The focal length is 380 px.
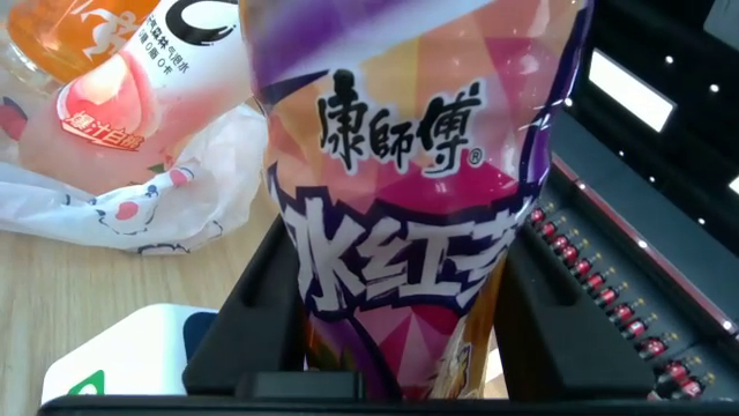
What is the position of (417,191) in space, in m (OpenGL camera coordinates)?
(0.007, 0.003, -0.061)

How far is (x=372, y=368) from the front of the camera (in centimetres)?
8.2

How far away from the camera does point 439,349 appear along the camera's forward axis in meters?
0.08

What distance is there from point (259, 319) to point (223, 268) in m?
0.23

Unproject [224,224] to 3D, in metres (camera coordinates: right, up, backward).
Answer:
(-0.106, -0.010, -0.273)

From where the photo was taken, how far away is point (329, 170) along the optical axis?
0.06m

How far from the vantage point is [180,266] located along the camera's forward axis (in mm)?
251

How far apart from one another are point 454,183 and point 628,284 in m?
2.27

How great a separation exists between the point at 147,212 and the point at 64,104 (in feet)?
0.22

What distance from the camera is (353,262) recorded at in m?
0.07

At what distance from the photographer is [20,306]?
0.16 m

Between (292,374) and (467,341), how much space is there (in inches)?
1.66

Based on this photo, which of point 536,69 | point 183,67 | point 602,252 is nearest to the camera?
point 536,69

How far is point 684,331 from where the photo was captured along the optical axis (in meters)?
1.75

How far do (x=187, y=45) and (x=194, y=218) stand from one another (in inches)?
4.12

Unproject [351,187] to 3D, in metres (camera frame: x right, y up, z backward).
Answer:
(-0.003, 0.004, -0.061)

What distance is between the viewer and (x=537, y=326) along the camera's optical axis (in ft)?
0.24

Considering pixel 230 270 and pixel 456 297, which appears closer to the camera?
pixel 456 297

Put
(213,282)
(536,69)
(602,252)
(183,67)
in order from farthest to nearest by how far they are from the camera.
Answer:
(602,252) → (213,282) → (183,67) → (536,69)

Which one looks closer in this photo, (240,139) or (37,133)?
(37,133)

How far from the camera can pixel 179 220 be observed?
224 mm

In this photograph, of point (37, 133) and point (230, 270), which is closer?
point (37, 133)
